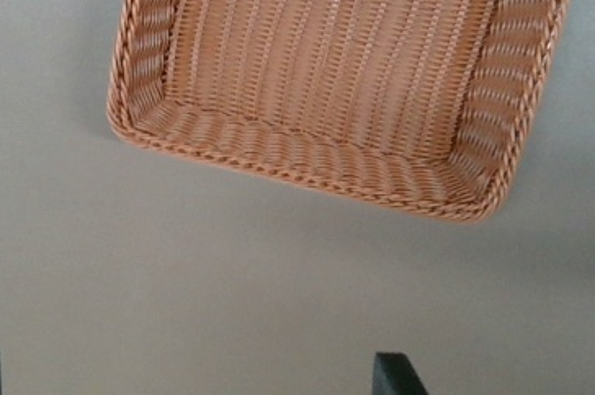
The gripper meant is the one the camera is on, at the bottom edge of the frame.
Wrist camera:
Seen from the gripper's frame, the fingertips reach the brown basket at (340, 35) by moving 11 centimeters to the right, 13 centimeters up and 42 centimeters forward.
